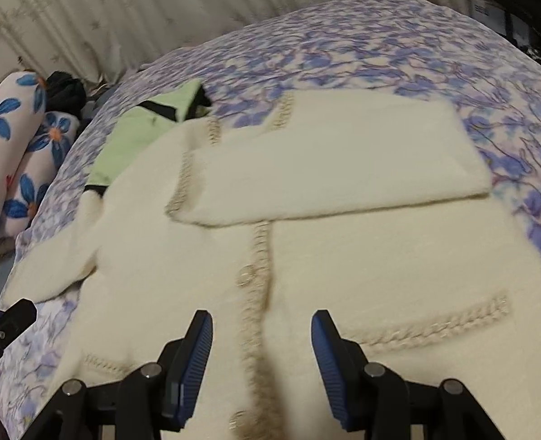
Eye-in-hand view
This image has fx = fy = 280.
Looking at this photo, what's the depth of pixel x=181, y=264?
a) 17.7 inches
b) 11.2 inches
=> b
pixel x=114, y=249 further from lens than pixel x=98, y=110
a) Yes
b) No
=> b
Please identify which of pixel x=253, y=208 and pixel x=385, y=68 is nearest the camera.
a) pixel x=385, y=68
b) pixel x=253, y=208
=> b
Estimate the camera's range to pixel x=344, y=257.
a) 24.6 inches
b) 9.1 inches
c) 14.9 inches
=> b
